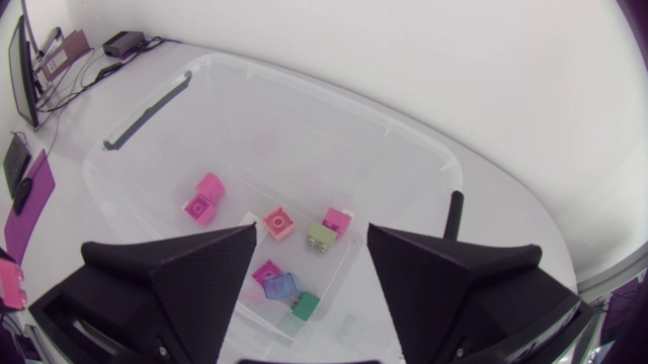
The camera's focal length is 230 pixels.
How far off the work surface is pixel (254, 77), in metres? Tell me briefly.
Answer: Its height is 0.168 m.
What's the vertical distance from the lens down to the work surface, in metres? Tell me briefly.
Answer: It's 0.297 m up.
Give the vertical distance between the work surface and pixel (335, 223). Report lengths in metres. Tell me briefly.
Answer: It's 0.032 m up.
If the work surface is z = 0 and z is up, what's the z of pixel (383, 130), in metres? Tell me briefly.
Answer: It's 0.168 m up.
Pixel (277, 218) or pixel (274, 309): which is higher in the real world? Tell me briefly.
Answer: It's pixel (277, 218).
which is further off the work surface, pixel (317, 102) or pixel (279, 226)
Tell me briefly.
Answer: It's pixel (317, 102).
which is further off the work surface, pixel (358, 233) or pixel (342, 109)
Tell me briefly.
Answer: It's pixel (342, 109).
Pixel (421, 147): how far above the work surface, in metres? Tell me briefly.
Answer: It's 0.170 m up.
